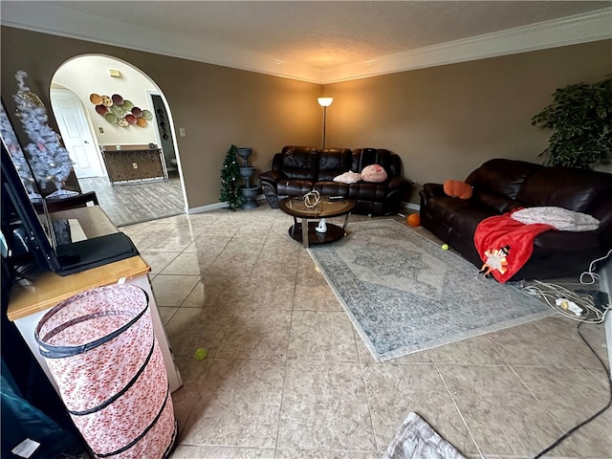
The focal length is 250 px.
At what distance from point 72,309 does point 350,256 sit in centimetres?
226

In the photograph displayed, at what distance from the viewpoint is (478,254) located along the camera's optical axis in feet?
7.73

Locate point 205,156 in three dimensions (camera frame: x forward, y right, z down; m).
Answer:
(4.06, -1.65, -1.20)

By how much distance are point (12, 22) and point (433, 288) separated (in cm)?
473

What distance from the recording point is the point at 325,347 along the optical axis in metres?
1.62

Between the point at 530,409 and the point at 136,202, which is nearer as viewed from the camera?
the point at 530,409

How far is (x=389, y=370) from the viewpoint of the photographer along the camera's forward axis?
1.46m

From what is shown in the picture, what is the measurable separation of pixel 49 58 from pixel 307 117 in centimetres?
382

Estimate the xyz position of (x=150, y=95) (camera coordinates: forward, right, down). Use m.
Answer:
(6.34, -3.97, -3.44)

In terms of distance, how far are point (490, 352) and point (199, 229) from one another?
3.39 metres

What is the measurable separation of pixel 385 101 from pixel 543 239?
3305 millimetres

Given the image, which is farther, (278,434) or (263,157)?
(263,157)

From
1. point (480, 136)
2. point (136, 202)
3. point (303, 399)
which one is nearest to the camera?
point (303, 399)

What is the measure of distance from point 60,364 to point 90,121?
7660mm

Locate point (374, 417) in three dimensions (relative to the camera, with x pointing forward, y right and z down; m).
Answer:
(1.23, 0.34, 0.93)

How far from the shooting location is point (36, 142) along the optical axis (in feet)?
8.87

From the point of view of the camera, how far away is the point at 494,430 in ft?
3.83

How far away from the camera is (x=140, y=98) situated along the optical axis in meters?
6.32

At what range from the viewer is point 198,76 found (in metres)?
3.69

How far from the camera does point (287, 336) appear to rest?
1712mm

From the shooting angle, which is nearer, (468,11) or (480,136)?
(468,11)

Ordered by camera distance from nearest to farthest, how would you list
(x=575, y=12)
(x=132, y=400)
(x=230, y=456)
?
(x=132, y=400)
(x=230, y=456)
(x=575, y=12)

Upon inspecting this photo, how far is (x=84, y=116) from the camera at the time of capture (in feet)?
19.8
